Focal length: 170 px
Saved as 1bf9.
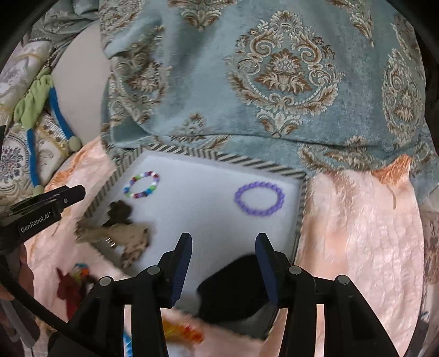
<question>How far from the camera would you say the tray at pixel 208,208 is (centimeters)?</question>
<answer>25.2 centimeters</answer>
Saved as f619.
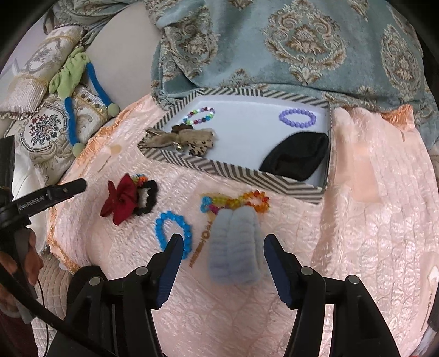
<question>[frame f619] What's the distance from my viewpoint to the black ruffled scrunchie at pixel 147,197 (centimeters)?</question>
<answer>25.7 centimeters</answer>
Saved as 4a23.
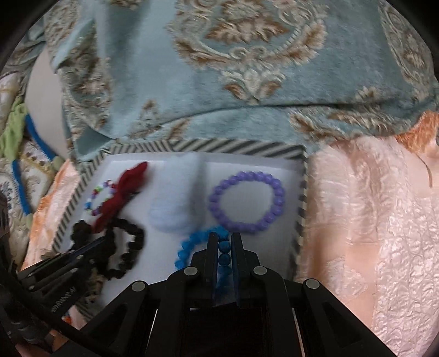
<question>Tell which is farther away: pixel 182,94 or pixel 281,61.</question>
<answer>pixel 182,94</answer>
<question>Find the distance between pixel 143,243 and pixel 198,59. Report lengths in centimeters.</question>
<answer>23.7 centimeters</answer>
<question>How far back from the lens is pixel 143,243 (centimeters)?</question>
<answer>16.5 centimeters</answer>
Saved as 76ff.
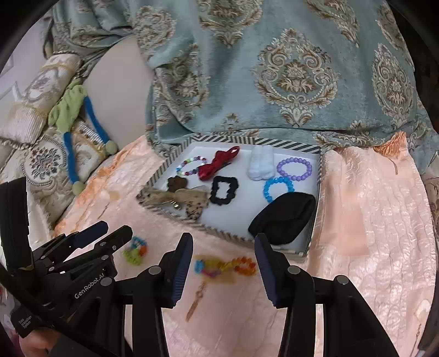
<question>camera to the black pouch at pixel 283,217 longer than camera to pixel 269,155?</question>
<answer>no</answer>
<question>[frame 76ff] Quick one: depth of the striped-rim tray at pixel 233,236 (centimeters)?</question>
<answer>22.1 centimeters</answer>
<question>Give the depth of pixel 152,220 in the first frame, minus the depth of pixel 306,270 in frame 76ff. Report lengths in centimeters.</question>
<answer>6.2 centimeters</answer>
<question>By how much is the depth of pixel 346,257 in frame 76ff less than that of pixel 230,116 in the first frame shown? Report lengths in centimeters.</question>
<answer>12.0 centimeters</answer>
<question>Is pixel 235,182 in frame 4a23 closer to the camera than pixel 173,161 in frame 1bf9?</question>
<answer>yes</answer>
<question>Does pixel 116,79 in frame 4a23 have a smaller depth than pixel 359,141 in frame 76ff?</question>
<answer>yes</answer>
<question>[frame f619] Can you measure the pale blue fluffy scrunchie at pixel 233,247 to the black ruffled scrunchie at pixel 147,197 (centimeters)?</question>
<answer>17.7 centimeters</answer>
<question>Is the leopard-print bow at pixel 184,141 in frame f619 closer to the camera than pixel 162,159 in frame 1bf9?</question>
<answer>yes</answer>
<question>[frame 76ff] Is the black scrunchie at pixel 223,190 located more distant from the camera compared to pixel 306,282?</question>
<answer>yes</answer>
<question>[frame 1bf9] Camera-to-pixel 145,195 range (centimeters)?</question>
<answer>28.1 centimeters</answer>
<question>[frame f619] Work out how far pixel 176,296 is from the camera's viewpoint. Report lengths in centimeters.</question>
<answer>16.2 centimeters</answer>
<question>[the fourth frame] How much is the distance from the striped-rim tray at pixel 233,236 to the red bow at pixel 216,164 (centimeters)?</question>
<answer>18.0 centimeters</answer>
